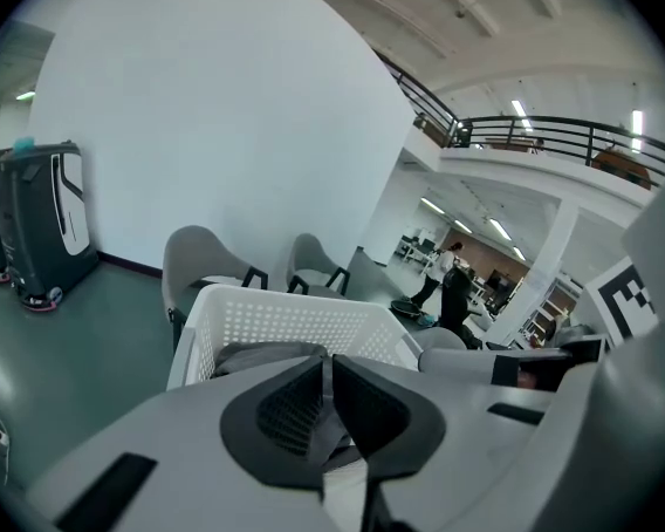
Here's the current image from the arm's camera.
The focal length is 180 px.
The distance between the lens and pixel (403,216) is four hundred sixty-eight centimetres.
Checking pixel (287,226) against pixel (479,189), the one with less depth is pixel (287,226).
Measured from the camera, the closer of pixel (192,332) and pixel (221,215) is pixel (192,332).
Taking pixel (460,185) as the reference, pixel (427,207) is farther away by one hundred ninety-five centimetres.
